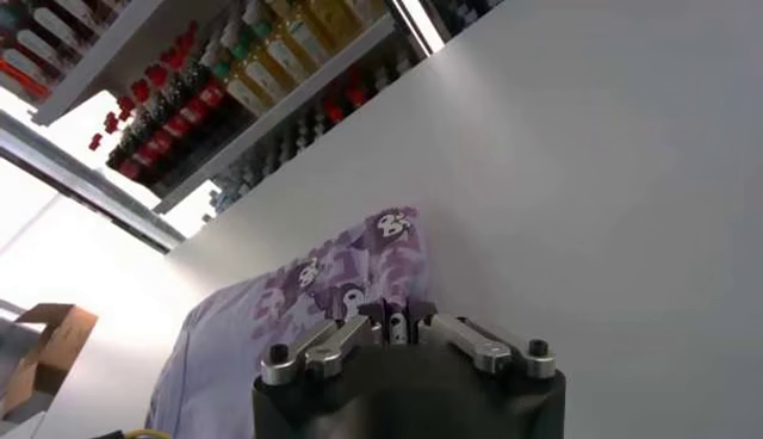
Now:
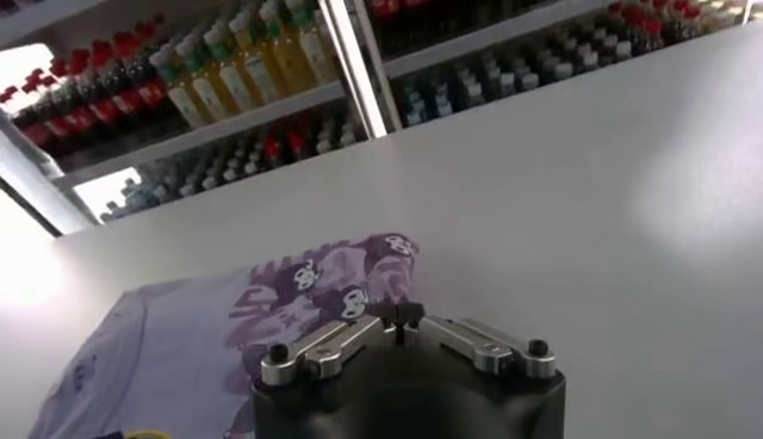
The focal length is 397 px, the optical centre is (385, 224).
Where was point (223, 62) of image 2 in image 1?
[267, 39]
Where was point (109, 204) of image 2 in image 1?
[204, 218]
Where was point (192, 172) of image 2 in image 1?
[265, 164]
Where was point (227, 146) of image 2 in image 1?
[289, 127]
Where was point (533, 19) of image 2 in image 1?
out of view
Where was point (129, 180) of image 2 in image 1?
[212, 192]
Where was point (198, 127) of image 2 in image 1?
[261, 114]
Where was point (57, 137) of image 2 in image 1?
[146, 167]
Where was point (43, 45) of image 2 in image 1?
[105, 92]
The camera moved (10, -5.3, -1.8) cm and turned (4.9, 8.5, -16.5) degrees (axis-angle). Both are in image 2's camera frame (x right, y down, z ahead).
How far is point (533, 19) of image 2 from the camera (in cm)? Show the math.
In image 1: out of view, so can't triangulate
Depth ~ 87.5 cm
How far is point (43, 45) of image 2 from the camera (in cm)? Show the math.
In image 1: (105, 92)
Lens distortion: small
With the camera's turn undone = (105, 92) rotated by (-4.9, -8.5, 16.5) degrees = (70, 27)
Disparity in x = 70 - 43 = 27 px
Pixels from centre = 70 - 385 = -315 px
Depth = (focal length * move right - pixels from centre * move ahead) / disparity = (397 * 10 - (-315) * (-1.8)) / 27 = (3970 - 567) / 27 = 3403 / 27 = 126.0 cm
